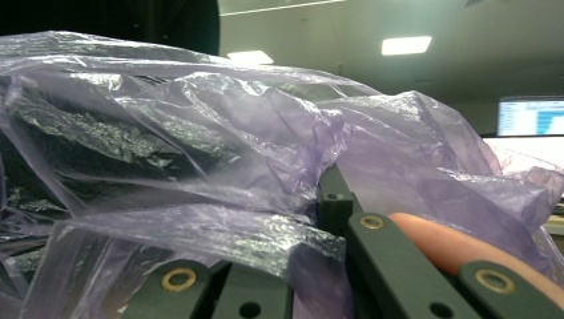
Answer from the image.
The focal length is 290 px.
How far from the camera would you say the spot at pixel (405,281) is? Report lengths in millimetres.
about 56 millimetres
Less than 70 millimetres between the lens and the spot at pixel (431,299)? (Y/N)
Y
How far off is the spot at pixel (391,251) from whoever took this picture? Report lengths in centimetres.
about 6.5 centimetres
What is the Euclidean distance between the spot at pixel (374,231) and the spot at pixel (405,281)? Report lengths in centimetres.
about 1.7 centimetres
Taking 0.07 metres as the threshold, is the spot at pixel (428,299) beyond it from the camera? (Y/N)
N
